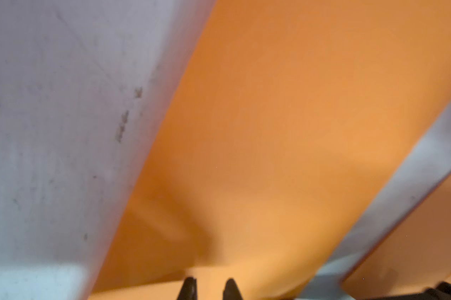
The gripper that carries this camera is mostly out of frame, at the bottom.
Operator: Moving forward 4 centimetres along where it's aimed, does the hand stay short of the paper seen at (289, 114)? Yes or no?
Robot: No
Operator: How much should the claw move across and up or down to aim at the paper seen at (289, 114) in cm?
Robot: 2.9 to the right, then 6.3 up
